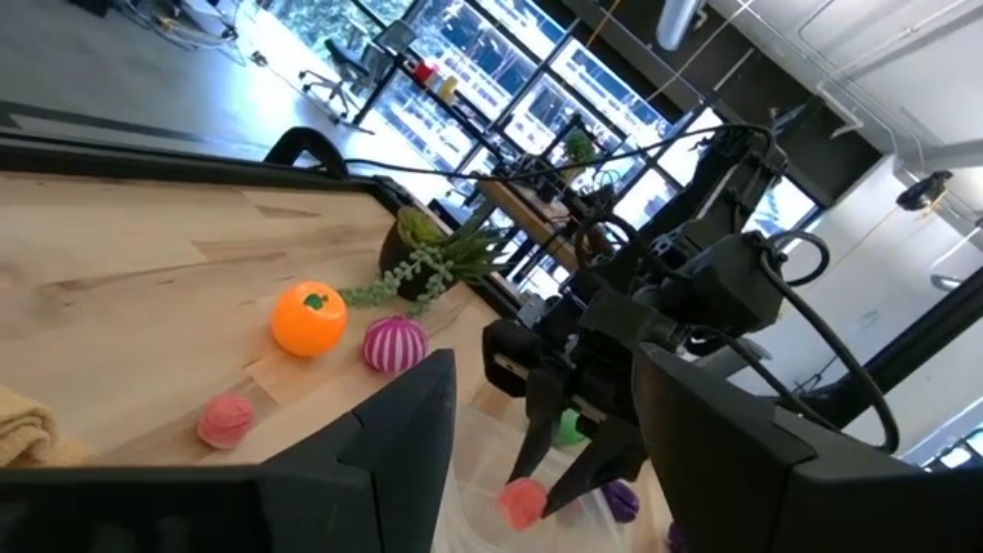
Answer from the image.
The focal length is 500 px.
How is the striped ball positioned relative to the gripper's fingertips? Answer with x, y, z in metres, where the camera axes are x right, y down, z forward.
[-0.094, 0.034, 0.300]
